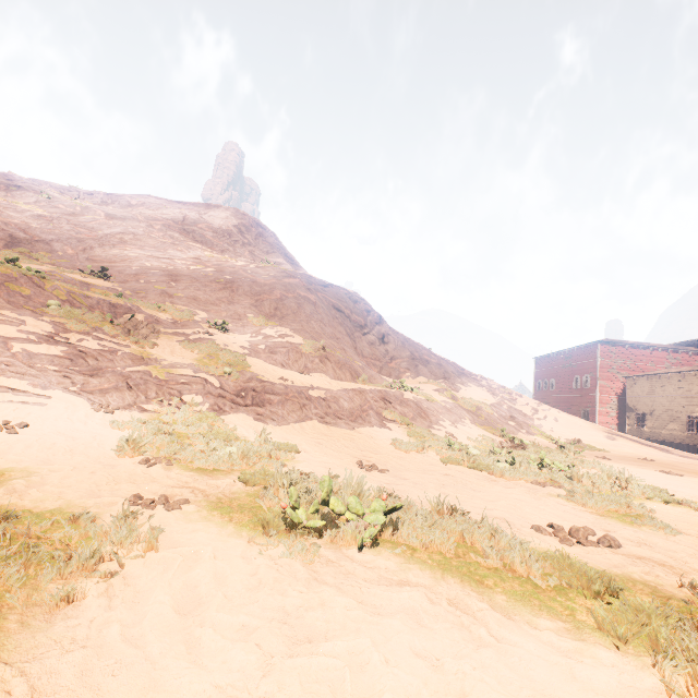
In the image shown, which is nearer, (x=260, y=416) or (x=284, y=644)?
(x=284, y=644)

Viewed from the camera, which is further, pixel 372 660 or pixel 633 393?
pixel 633 393

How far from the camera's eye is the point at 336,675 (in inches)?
63.1

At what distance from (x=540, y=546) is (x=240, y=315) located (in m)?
15.3

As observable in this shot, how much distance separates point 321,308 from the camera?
22359 millimetres

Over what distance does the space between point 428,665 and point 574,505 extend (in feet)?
16.7

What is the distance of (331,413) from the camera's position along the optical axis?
33.7 feet

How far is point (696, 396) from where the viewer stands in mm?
29359

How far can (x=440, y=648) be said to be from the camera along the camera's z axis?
1.88 metres

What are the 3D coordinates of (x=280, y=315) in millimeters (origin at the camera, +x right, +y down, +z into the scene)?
(-3610, -1762, 18484)

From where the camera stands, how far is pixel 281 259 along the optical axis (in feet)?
119

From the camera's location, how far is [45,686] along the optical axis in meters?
1.39

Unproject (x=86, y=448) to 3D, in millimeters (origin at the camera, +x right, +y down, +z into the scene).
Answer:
(-3778, 1438, 5027)

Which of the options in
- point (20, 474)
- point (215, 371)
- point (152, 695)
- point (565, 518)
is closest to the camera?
point (152, 695)

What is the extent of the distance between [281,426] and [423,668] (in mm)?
7189

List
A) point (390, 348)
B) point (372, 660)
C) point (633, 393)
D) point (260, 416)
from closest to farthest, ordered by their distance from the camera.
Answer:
point (372, 660)
point (260, 416)
point (390, 348)
point (633, 393)

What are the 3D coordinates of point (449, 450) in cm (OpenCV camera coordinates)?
(266, 269, 921)

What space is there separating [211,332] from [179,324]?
1144mm

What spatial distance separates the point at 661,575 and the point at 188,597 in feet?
13.1

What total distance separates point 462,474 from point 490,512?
8.06 feet

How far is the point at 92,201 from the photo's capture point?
31578 mm

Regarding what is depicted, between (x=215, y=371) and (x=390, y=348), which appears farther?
(x=390, y=348)

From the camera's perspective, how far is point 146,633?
172 cm
